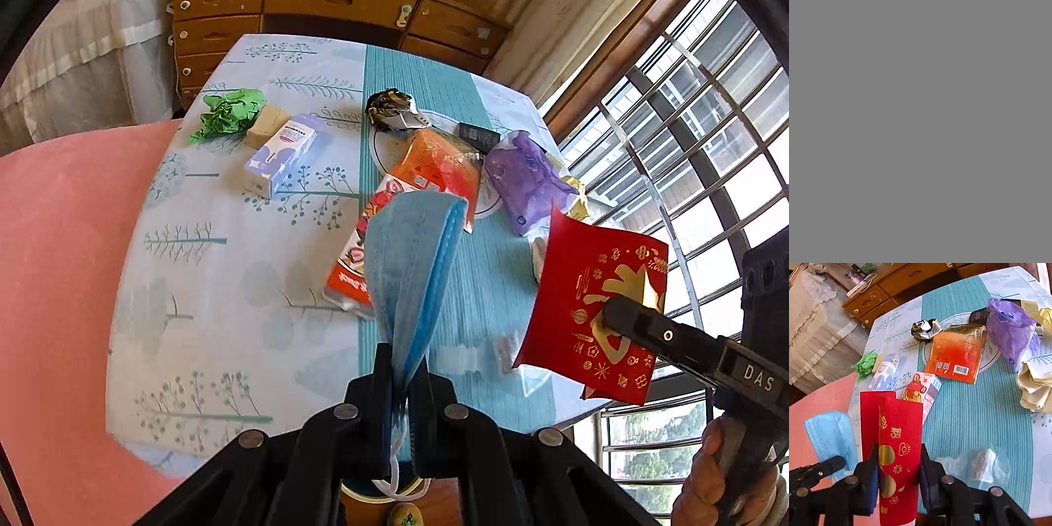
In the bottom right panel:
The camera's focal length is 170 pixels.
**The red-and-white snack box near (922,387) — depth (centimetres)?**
Roughly 30.7 cm from the viewpoint.

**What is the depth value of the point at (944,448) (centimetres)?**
About 27.5 cm from the camera.

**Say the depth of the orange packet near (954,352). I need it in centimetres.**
Maybe 32.7 cm.

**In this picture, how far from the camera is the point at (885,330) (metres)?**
Roughly 0.565 m.

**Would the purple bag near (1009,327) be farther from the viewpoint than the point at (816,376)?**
No

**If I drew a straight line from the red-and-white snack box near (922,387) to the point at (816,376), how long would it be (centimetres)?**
About 167.4 cm, straight-line.

